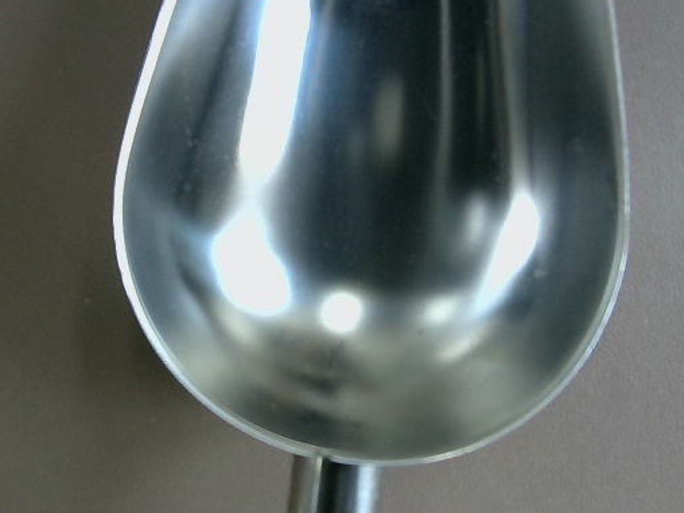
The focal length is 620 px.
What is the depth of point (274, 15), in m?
0.134
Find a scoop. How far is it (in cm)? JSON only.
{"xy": [373, 205], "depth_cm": 14.1}
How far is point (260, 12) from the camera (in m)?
0.134
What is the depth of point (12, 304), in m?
0.165
